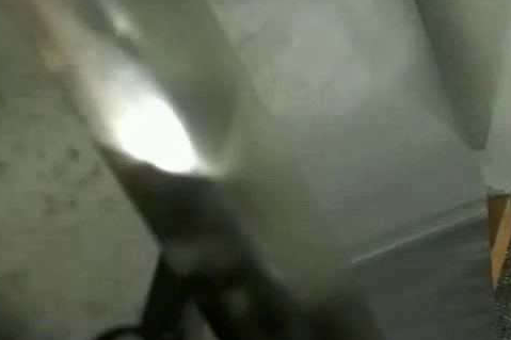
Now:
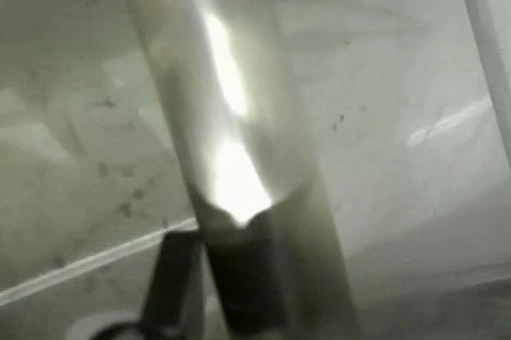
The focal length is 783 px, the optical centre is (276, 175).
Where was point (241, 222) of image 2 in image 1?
moved
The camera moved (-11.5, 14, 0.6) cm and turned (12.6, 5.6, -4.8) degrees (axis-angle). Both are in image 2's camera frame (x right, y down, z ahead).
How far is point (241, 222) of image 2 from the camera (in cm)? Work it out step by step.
Match in image 1: it moved, so can't triangulate
Estimated depth ≈ 14.2 cm
